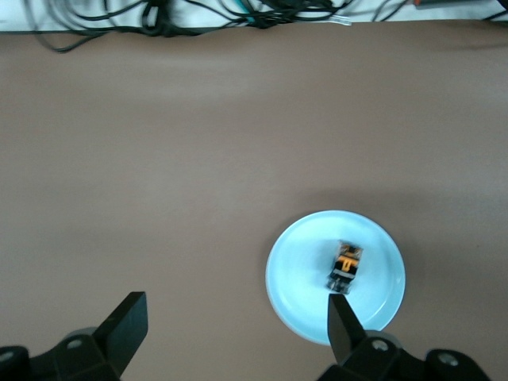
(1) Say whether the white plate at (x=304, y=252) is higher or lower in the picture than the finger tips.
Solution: Higher.
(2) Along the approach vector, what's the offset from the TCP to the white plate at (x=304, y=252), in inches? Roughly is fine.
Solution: 11 in.
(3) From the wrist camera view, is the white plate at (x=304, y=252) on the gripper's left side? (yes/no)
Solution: No.
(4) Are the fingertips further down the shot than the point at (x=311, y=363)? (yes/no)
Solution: No.
